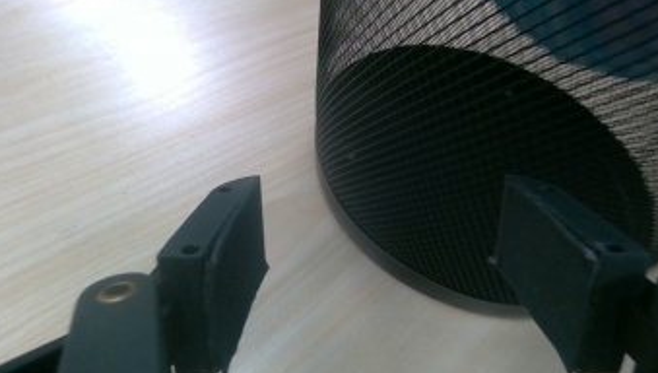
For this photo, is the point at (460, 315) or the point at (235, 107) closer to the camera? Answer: The point at (460, 315)
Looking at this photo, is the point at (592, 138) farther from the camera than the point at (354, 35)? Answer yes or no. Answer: No
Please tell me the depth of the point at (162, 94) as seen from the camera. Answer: ~25.3 cm
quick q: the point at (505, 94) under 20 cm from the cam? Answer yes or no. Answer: Yes
